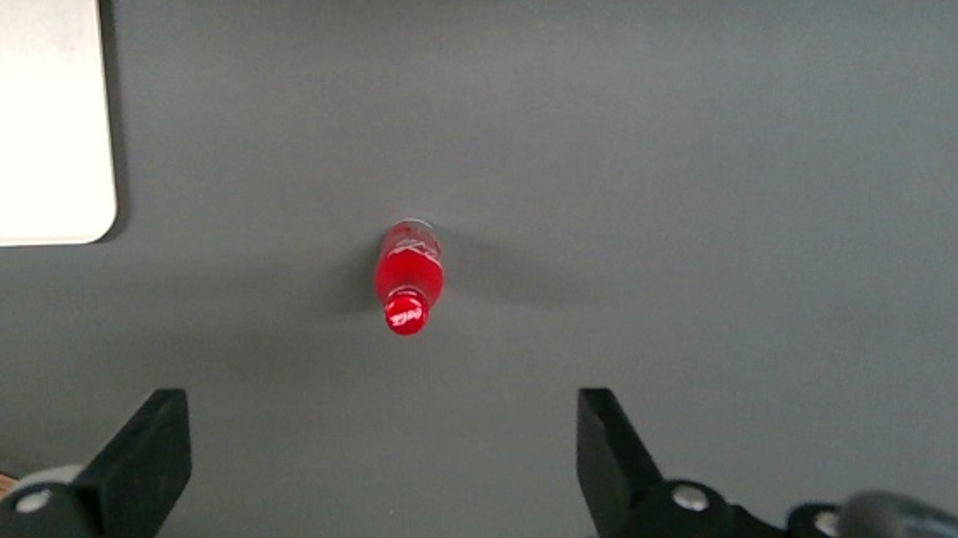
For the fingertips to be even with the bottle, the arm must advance 11.8 inches.
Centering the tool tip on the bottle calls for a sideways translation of 0.1 inches right.
